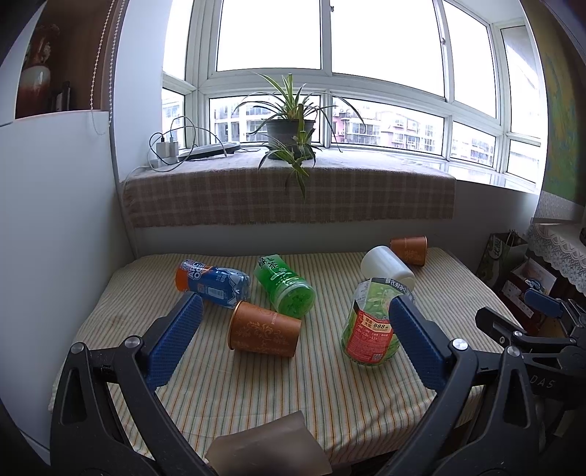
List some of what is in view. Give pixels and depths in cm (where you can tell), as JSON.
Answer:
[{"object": "white cup", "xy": [386, 267], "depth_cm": 36.2}, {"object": "cut green bottle cup", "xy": [372, 330], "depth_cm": 22.5}, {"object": "blue bottle cup", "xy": [212, 282], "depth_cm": 33.6}, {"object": "plant", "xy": [291, 128]}, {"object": "brown paper cup", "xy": [264, 333], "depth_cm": 25.2}, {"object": "striped table", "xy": [256, 385], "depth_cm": 23.1}]

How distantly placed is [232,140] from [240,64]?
0.465 metres

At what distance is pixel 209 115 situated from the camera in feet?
3.609

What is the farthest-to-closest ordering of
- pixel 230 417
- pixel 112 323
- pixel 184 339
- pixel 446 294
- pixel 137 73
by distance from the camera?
pixel 137 73 > pixel 446 294 > pixel 112 323 > pixel 230 417 > pixel 184 339

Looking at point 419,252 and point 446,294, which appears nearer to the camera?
point 446,294

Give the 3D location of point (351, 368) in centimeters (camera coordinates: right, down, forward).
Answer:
(7.7, 18.2, 25.4)

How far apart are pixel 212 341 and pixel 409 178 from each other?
0.567 metres

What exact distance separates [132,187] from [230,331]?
18.37 inches

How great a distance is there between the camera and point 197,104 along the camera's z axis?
39.50 inches

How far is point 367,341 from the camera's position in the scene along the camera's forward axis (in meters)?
0.234

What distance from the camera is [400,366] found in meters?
0.246

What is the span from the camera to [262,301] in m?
0.379

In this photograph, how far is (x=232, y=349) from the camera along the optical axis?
0.259 metres

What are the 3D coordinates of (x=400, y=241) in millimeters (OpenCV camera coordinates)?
(242, 21, 474)

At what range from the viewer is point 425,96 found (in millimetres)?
1097

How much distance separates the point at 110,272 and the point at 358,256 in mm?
627

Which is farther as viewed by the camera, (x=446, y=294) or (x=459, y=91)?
(x=459, y=91)

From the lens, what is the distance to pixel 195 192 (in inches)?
19.28
